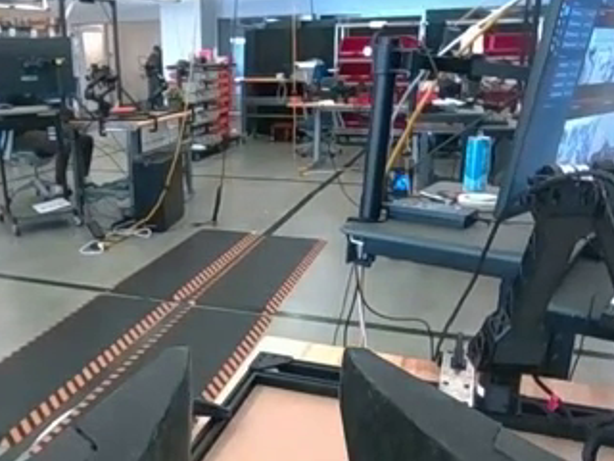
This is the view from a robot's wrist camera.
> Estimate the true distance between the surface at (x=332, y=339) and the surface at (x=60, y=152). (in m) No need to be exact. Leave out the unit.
3.64
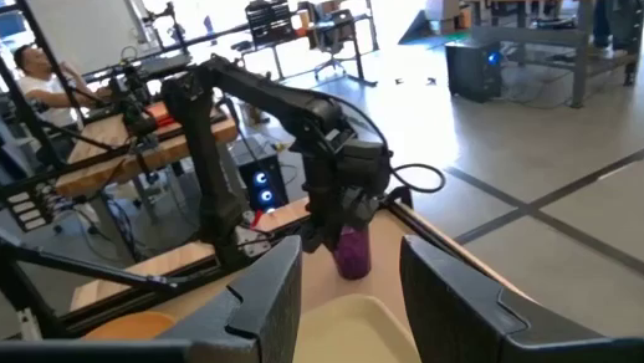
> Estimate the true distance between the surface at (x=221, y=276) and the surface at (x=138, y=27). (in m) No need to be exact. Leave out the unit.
2.00
